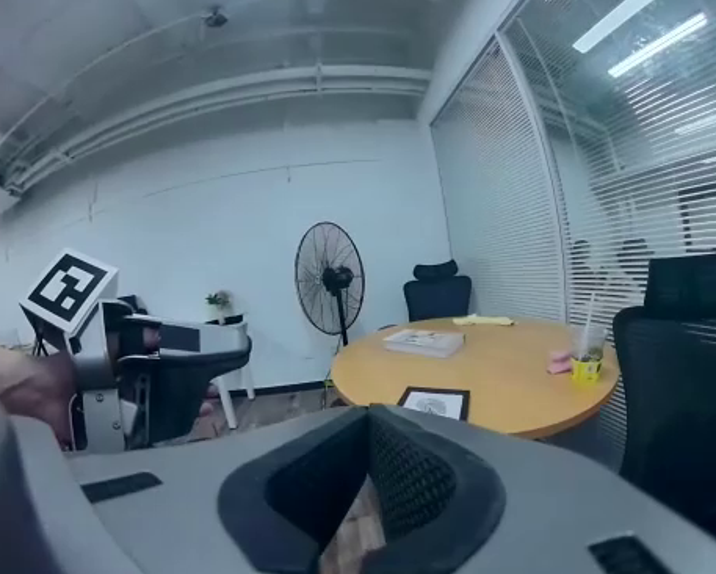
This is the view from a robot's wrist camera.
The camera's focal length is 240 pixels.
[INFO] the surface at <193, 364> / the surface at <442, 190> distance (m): 2.24
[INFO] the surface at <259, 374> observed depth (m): 2.13
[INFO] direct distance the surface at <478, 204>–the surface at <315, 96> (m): 2.08
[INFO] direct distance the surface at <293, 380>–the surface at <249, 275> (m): 1.07
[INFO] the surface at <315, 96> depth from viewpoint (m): 2.14
